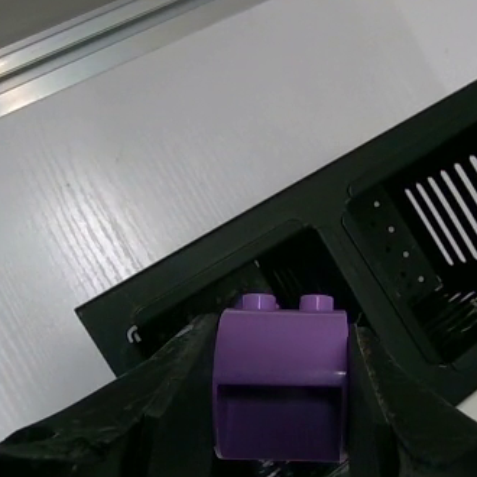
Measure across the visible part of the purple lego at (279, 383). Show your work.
Real size ≈ 3.6 cm
Edges: (277, 460), (281, 310)
Size in pixels = √((281 − 277)² + (460 − 310)²) = 150 px
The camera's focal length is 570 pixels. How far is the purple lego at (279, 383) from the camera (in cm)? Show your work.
Depth = focal length × real size / size in pixels = 570 × 3.6 / 150 = 13.7 cm
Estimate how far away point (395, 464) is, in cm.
6.3
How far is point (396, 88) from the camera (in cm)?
37.5
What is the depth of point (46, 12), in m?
0.33
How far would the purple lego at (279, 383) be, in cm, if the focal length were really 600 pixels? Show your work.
Depth = focal length × real size / size in pixels = 600 × 3.6 / 150 = 14.4 cm
